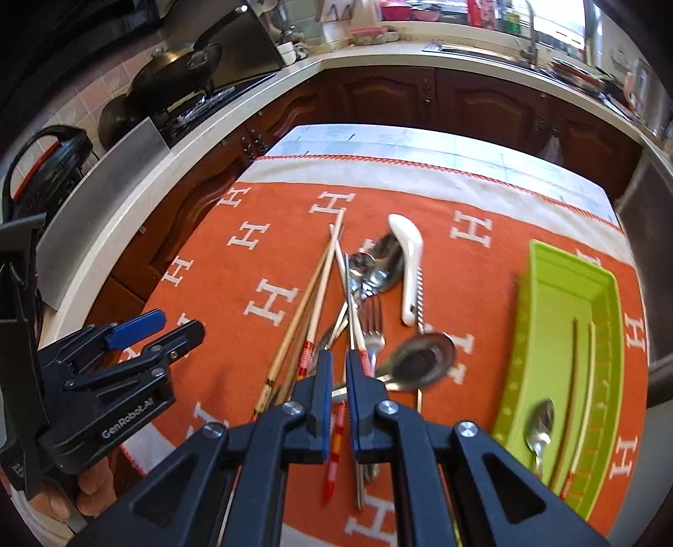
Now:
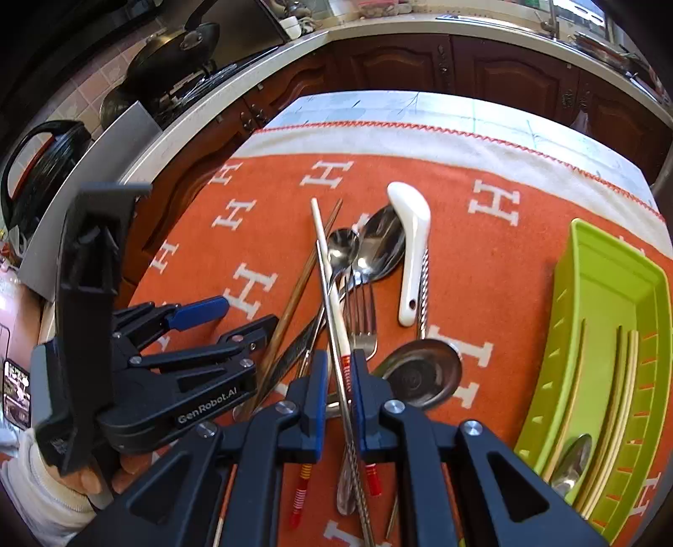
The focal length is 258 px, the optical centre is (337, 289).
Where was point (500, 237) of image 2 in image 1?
[476, 256]
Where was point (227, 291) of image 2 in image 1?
[252, 303]
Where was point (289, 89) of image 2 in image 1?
[284, 115]
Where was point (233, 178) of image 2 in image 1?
[243, 201]
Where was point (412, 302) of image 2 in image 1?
[412, 307]
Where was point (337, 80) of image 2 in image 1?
[326, 108]
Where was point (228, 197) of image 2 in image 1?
[240, 219]
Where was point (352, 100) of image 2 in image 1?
[347, 133]
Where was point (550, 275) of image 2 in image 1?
[515, 283]
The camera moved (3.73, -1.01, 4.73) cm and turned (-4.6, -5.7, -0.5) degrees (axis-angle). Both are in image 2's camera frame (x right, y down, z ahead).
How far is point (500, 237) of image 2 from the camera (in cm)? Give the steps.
Match in image 1: (476, 256)
Lens distortion: too large to triangulate
Depth by eye ≈ 17.3 cm
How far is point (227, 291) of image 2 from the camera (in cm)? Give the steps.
Match in image 1: (252, 303)
Lens distortion: too large to triangulate
Depth by eye ≈ 22.4 cm
